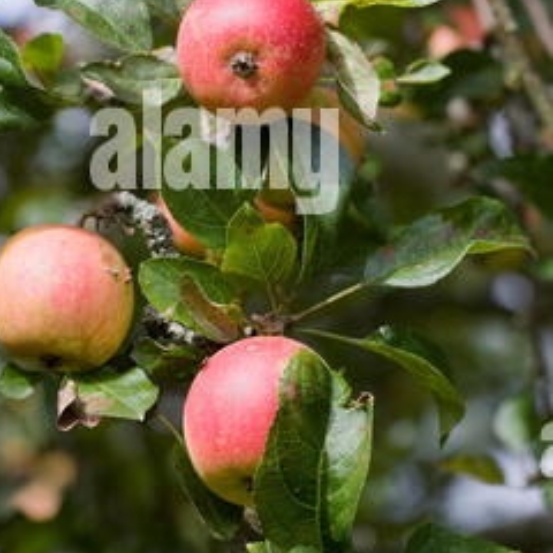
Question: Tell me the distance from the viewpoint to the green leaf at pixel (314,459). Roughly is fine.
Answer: The camera is 31 in from the green leaf at pixel (314,459).

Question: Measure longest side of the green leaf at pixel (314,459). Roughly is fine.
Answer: Somewhere around 3 in.

